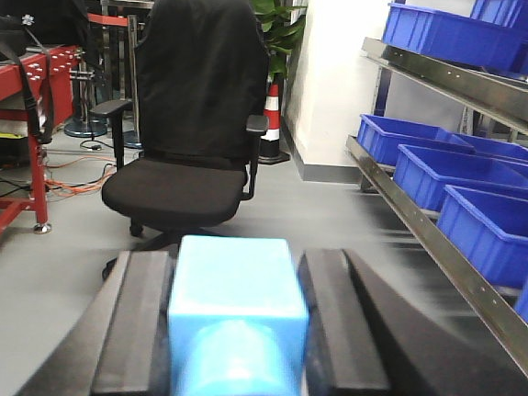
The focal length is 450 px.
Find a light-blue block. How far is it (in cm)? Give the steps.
Position in the image: (236, 304)
Endpoints: (168, 316), (308, 316)
Size in pixels = 308 - 168 = 140 px
True size ≈ 2.6 cm
Distance from the camera = focal length * true size / size in pixels = 450 * 2.6 / 140 = 8.4 cm
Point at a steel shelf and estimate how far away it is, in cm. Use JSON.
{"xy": [417, 208], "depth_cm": 175.5}
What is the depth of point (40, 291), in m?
1.699
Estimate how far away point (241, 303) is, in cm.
8.5
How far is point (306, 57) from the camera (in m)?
2.868
